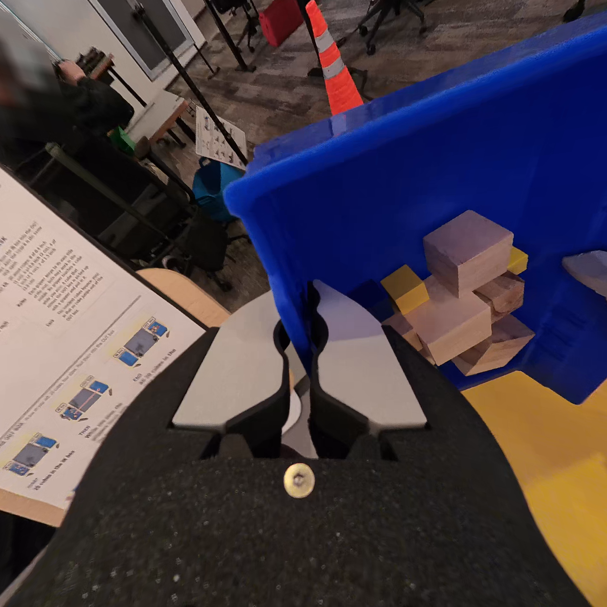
Query: camera to point (490, 181) distance pls
Measure in inches.
Result: 6.9in
Query: What depth would a depth sensor at the camera report for point (547, 0)? Measure in inches.
Result: 56.1in
Query: From where this photo was taken, how far away is the tilted blue box seen at (410, 197)? Measure in inches.
Result: 6.7in
